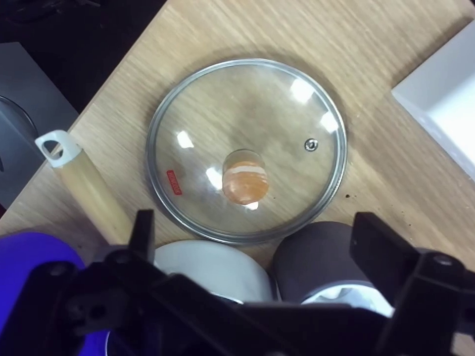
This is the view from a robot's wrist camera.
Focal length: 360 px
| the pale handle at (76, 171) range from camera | 25.3 centimetres |
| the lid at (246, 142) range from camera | 32.8 centimetres |
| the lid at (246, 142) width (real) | 17.7 centimetres |
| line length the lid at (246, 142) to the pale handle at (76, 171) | 15.2 centimetres |
